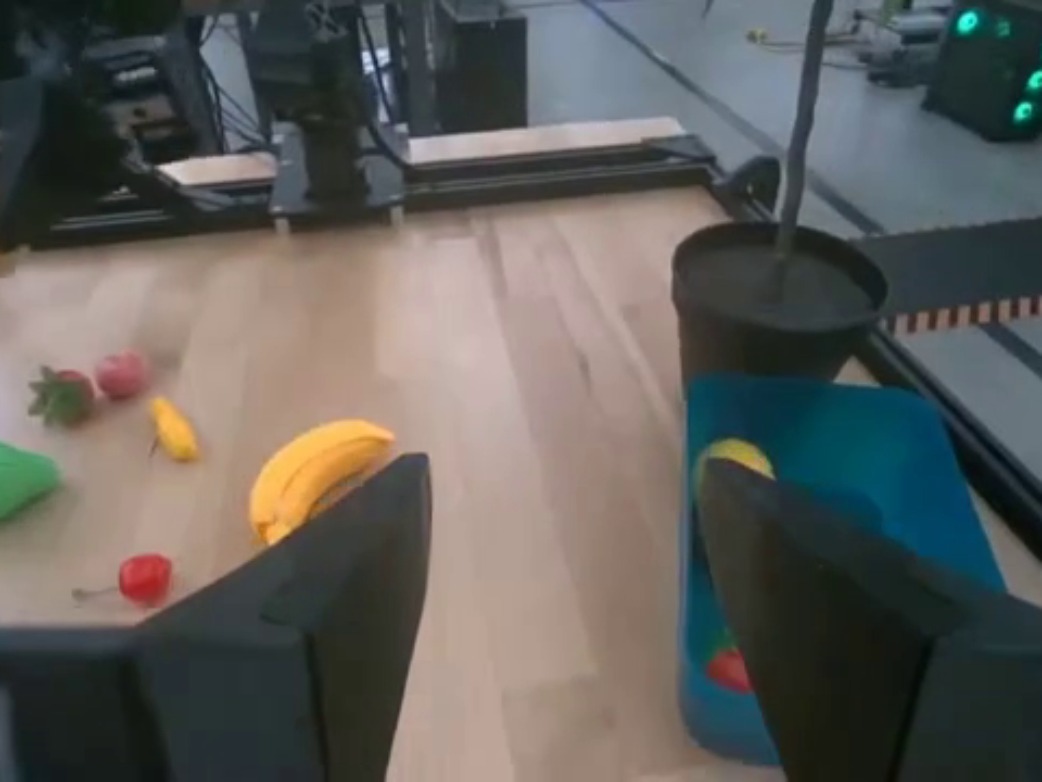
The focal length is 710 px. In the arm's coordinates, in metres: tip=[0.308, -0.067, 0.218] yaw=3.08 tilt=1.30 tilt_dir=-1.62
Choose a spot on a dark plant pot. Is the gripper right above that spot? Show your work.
Dark plant pot: at (773, 322)
Spot straight below the gripper: below the picture
Error right in the picture ≈ 0.130 m
Error up in the picture ≈ 0.242 m
Picture right, in the arm's axes = (cos(yaw), sin(yaw)) = (cos(3.08), sin(3.08)) = (-0.998, 0.062)
Picture up, in the arm's axes = (-sin(yaw), cos(yaw)) = (-0.062, -0.998)
Move = error right × picture right + error up × picture up = 0.130 × (-0.998, 0.062) + 0.242 × (-0.062, -0.998) = (-0.145, -0.233) m
New position = tip + move = (0.308, -0.067) + (-0.145, -0.233) = (0.163, -0.300) m
Distance to move = √((-0.145)² + (-0.233)²) = 0.274 m
Lined up (within 0.02 m)? 0.274 ≥ 0.02, so no
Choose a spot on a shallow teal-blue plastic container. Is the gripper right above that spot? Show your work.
Shallow teal-blue plastic container: at (852, 442)
Spot straight below the gripper: below the picture
Error right in the picture ≈ 0.183 m
Error up in the picture ≈ 0.226 m
Picture right, in the arm's axes = (cos(yaw), sin(yaw)) = (cos(3.08), sin(3.08)) = (-0.998, 0.062)
Picture up, in the arm's axes = (-sin(yaw), cos(yaw)) = (-0.062, -0.998)
Move = error right × picture right + error up × picture up = 0.183 × (-0.998, 0.062) + 0.226 × (-0.062, -0.998) = (-0.197, -0.214) m
New position = tip + move = (0.308, -0.067) + (-0.197, -0.214) = (0.111, -0.281) m
Distance to move = √((-0.197)² + (-0.214)²) = 0.291 m
Lined up (within 0.02 m)? 0.291 ≥ 0.02, so no
